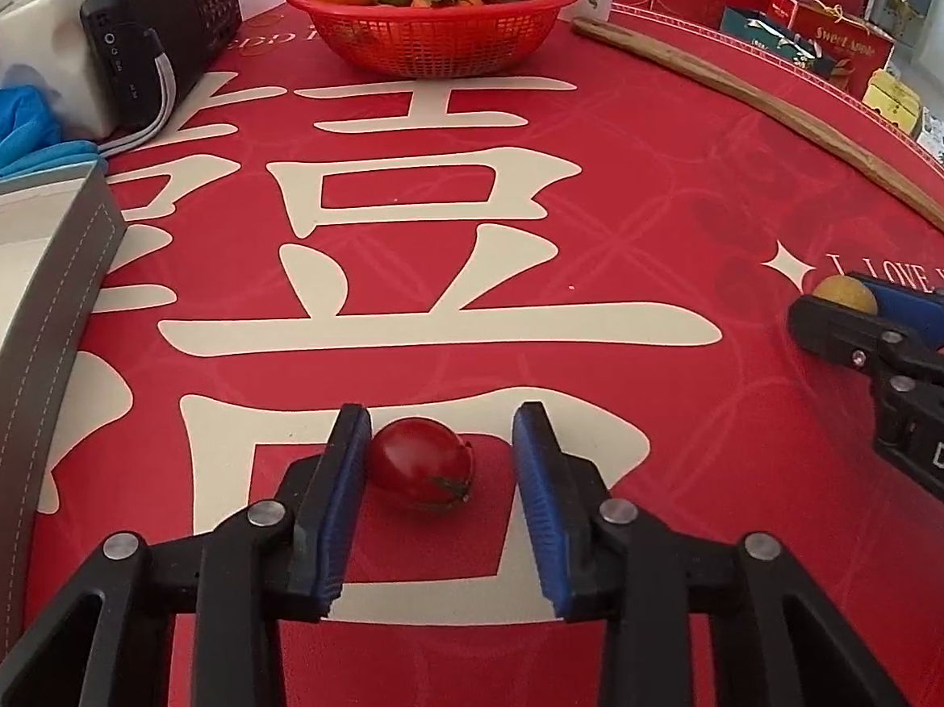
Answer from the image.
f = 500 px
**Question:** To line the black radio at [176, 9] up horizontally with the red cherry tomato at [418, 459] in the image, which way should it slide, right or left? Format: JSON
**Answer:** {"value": "right"}

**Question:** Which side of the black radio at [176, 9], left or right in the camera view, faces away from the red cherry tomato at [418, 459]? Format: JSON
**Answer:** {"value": "left"}

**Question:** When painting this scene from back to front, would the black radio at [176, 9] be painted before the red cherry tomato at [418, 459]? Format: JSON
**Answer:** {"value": "yes"}

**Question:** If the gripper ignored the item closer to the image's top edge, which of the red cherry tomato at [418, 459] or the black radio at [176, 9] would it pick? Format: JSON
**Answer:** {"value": "the red cherry tomato"}

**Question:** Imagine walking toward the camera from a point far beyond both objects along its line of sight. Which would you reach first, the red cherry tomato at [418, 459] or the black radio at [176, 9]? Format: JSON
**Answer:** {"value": "the black radio"}

